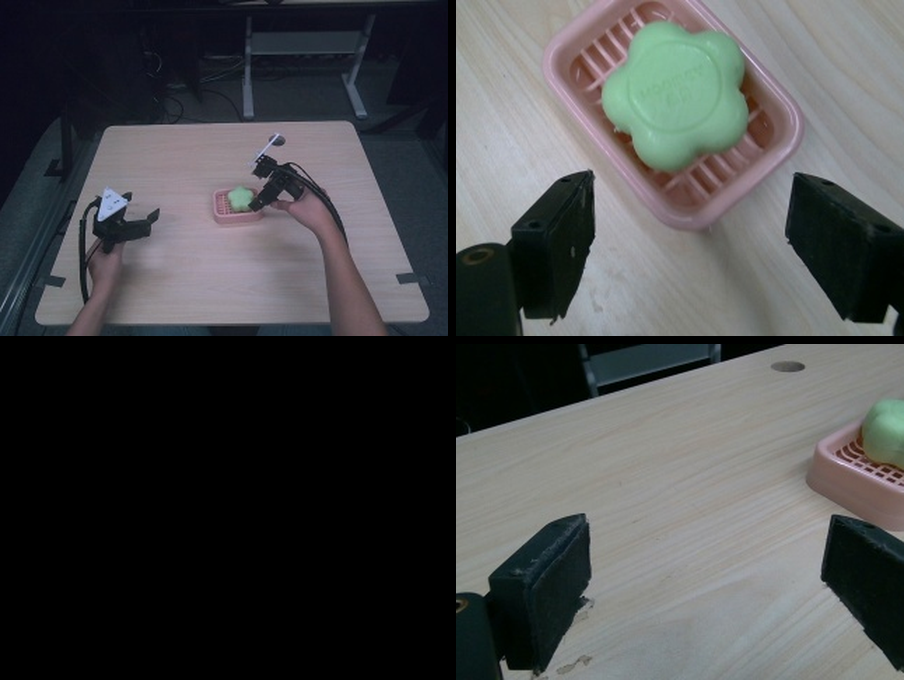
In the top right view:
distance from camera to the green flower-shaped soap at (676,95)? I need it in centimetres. 12.5 cm
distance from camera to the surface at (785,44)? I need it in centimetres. 18.2 cm
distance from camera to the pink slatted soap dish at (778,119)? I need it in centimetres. 15.1 cm
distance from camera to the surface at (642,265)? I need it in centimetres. 17.0 cm
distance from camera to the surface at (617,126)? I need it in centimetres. 13.5 cm
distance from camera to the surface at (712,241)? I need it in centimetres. 17.1 cm
